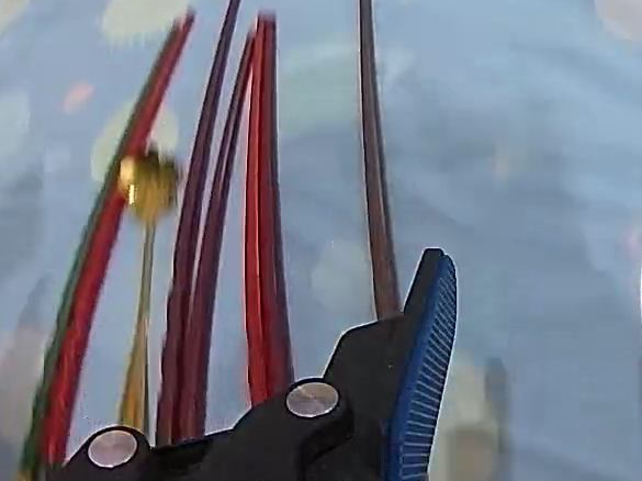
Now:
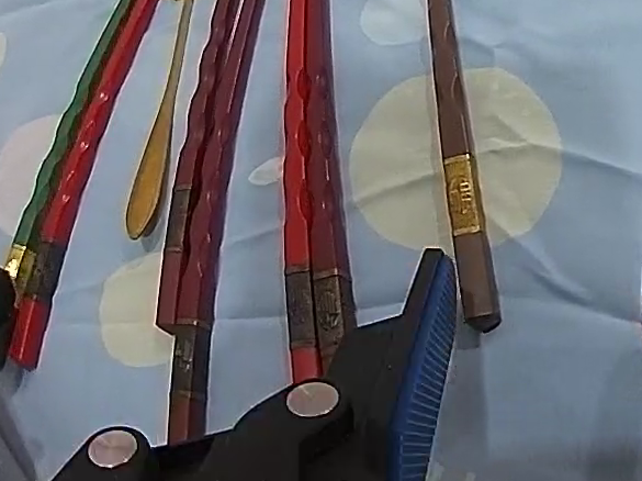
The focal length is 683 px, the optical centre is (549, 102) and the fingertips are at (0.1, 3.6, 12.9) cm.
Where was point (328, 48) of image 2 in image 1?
[283, 309]
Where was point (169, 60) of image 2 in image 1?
[137, 293]
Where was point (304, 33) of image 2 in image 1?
[260, 288]
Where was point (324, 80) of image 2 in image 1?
[282, 346]
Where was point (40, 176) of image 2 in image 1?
[36, 400]
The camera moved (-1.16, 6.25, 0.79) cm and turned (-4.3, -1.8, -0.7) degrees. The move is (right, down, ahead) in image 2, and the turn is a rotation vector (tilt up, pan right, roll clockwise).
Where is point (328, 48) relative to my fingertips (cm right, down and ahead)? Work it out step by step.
Same point in image 1: (283, 309)
Lens distortion: too large to triangulate
Estimated depth ≈ 18.8 cm
Right of the camera ≈ -6.3 cm
Down from the camera ≈ -1.5 cm
From the fingertips = (right, down, depth) − fingertips = (-6.3, -1.5, 18.8) − (0.1, 3.6, 12.9) = (-6.4, -5.1, 5.9) cm
Is that point where the fingertips would close? no
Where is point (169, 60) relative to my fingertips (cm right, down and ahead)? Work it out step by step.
Same point in image 1: (137, 293)
Lens distortion: too large to triangulate
Estimated depth ≈ 19.8 cm
Right of the camera ≈ -12.4 cm
Down from the camera ≈ -1.3 cm
From the fingertips = (right, down, depth) − fingertips = (-12.4, -1.3, 19.8) − (0.1, 3.6, 12.9) = (-12.5, -4.9, 6.9) cm
Is that point where the fingertips would close? no
